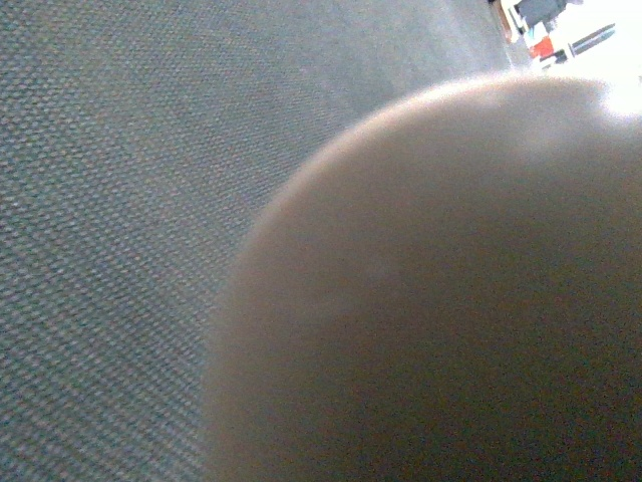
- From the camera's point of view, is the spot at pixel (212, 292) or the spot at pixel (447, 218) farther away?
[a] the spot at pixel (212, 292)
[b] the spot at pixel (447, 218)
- [a]
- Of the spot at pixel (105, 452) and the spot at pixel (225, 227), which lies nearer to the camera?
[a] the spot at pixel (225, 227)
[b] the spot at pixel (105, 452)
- [b]
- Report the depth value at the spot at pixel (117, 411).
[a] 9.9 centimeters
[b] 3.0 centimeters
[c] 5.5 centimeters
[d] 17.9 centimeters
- [a]
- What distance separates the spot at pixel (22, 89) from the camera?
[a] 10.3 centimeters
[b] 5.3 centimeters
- [a]
